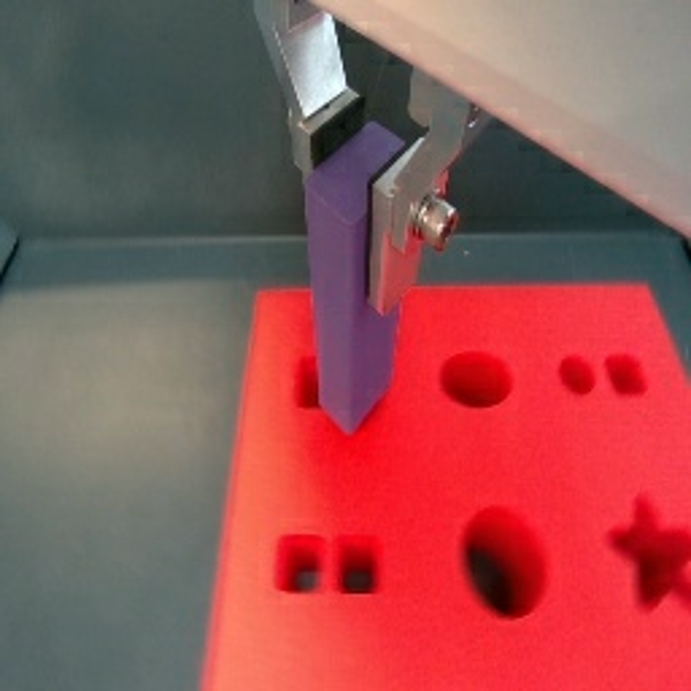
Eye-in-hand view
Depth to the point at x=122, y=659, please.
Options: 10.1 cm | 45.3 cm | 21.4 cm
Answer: 21.4 cm
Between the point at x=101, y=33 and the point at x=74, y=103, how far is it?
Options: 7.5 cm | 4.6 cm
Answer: 4.6 cm
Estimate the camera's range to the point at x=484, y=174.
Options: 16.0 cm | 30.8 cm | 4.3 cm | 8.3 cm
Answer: 30.8 cm
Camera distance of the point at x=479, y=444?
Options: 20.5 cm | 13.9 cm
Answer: 20.5 cm
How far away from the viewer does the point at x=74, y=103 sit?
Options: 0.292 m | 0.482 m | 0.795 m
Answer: 0.292 m
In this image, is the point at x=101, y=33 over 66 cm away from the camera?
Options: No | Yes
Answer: No
